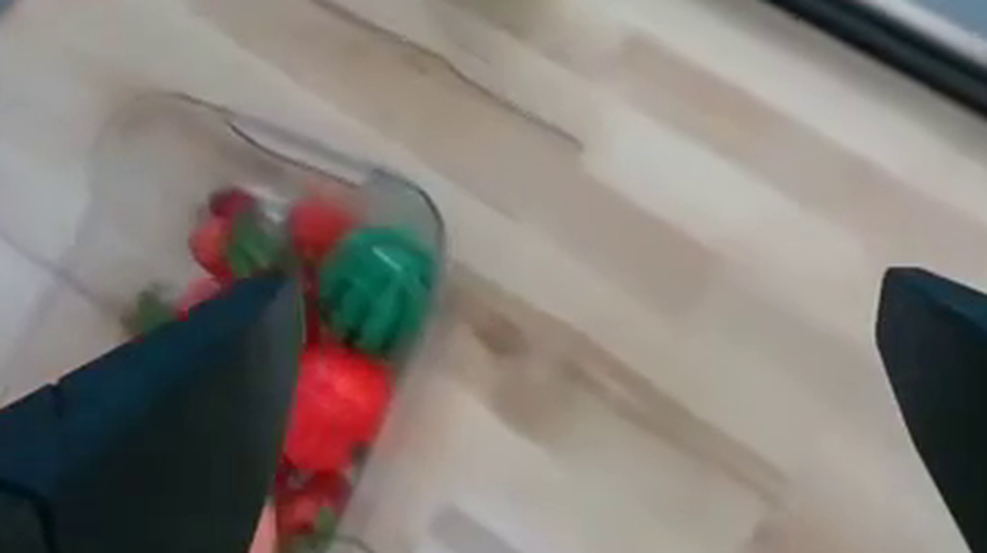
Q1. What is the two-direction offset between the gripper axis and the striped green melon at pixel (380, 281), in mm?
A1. 84 mm to the left, 150 mm down

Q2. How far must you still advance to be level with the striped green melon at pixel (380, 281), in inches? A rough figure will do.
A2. 11 in

